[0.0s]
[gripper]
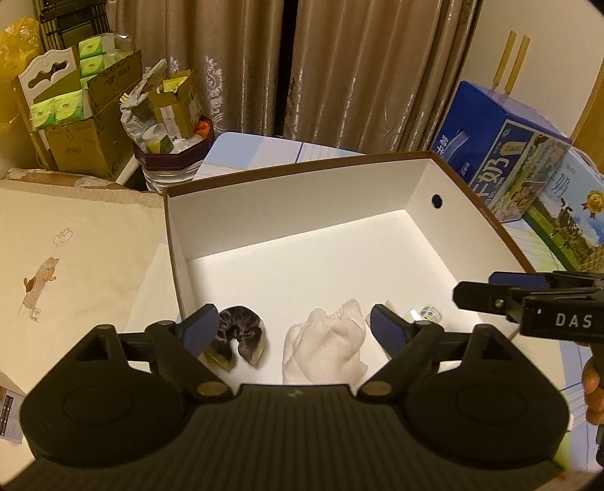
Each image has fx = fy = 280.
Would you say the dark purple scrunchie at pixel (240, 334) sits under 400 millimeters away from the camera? yes
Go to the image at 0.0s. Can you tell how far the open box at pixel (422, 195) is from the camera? 380 millimeters
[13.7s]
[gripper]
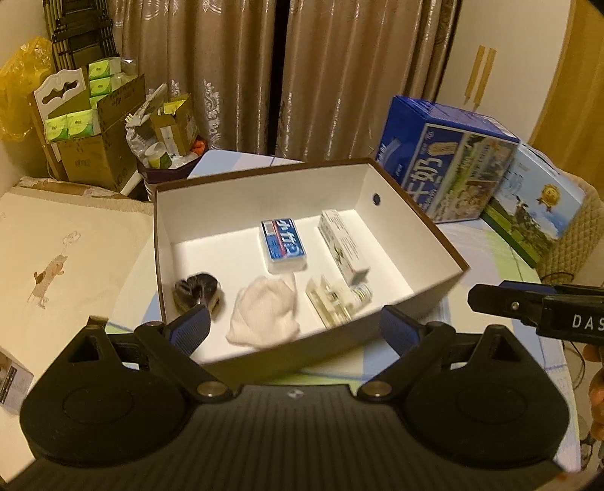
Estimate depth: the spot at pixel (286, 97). 1312 millimeters
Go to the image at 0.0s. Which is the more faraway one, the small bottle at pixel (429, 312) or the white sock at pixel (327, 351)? the small bottle
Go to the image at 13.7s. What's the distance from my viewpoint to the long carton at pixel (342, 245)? 405 millimeters
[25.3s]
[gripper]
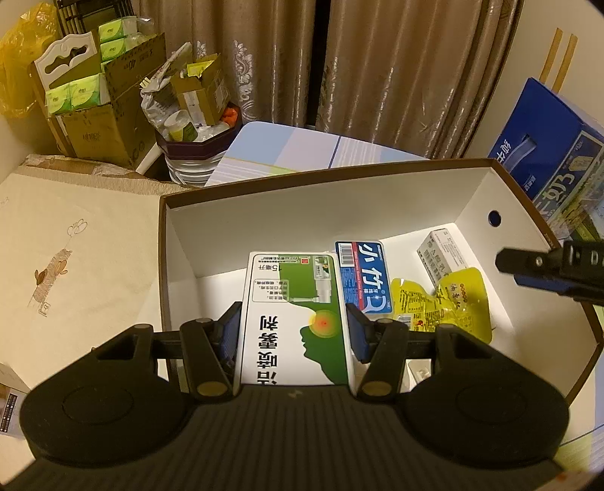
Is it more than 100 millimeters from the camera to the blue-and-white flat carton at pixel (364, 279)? yes
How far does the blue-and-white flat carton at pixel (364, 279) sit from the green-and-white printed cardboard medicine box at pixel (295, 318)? 155 millimeters
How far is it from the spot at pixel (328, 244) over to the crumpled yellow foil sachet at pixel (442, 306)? 131 millimeters
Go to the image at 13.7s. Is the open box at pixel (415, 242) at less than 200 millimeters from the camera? no
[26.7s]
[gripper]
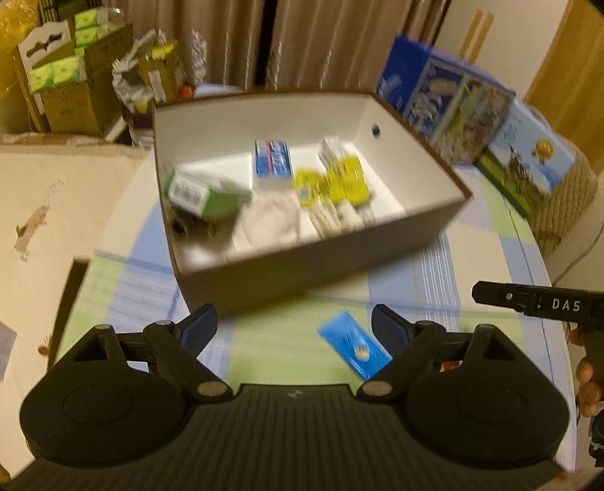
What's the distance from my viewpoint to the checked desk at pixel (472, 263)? 388 millimeters
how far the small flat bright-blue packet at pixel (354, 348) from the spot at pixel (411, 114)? 360 millimeters
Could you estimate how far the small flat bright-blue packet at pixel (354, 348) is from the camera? 282 millimeters
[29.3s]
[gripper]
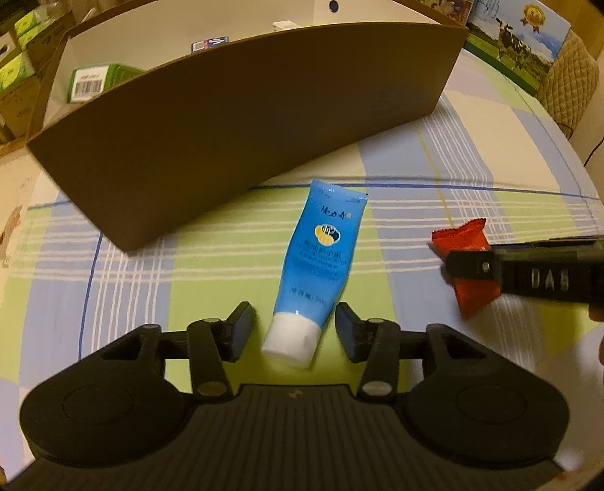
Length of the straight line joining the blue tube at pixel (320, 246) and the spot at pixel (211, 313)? 79 millimeters
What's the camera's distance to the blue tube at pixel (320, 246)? 167 millimeters
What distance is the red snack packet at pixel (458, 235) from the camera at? 173 millimeters
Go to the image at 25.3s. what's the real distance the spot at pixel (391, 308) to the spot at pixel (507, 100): 1149 millimeters
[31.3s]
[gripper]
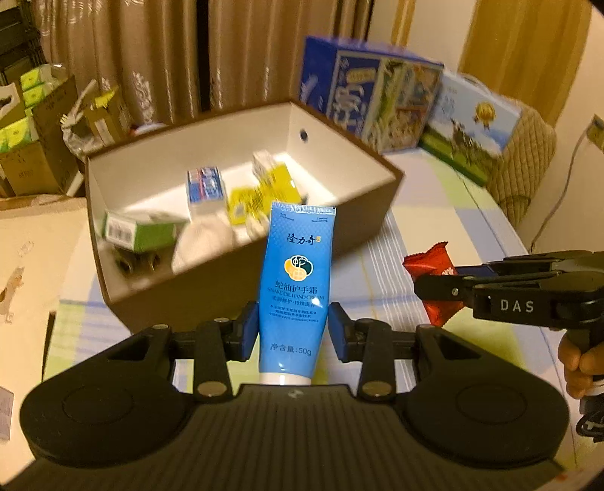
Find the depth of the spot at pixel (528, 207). 765 millimeters
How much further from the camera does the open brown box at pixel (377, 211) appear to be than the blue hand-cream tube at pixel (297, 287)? 179 millimeters
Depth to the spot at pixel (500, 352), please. 288 millimeters
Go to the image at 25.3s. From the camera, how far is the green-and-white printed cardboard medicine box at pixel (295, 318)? 106 millimeters
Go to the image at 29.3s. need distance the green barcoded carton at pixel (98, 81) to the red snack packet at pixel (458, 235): 279 millimeters
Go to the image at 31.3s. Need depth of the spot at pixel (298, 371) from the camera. 139 millimeters
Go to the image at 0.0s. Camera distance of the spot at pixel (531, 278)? 161 millimeters
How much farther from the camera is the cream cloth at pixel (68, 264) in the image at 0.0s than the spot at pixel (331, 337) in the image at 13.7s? 324 millimeters
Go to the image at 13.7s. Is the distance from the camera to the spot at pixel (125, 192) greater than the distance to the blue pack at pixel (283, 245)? yes
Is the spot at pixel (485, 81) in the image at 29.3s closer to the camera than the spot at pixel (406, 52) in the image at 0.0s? yes
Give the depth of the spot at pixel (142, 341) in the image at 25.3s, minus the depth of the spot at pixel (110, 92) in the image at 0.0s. -618 millimeters
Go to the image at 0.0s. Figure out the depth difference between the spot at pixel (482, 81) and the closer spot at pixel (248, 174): 505 millimeters
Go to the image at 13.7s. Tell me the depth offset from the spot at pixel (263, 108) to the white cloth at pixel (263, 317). -1026 millimeters
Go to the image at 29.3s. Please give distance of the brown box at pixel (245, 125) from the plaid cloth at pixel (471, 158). 233 millimeters
